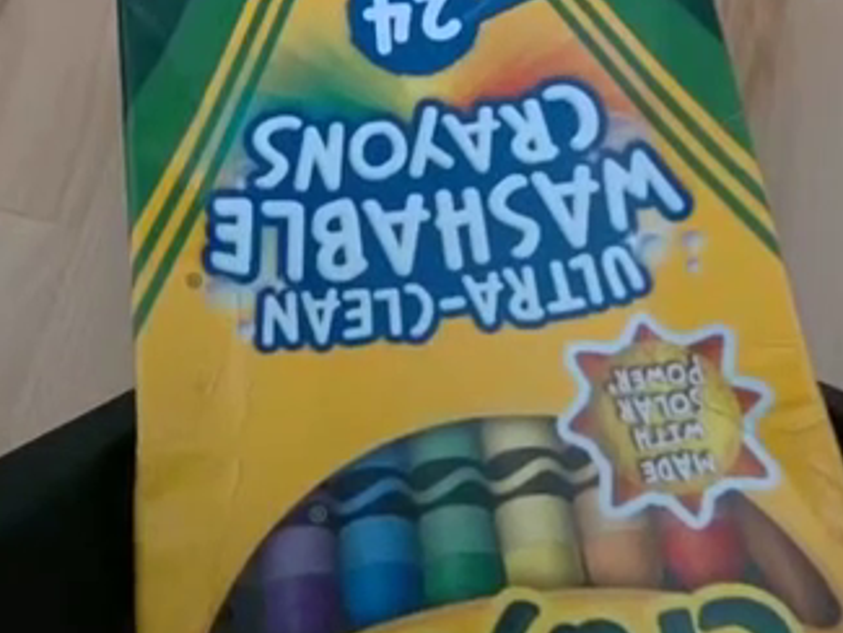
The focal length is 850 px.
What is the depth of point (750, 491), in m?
0.082
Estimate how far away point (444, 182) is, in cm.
9.3
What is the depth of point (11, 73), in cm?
12.8
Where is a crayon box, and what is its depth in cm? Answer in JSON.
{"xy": [504, 522], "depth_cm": 8.2}
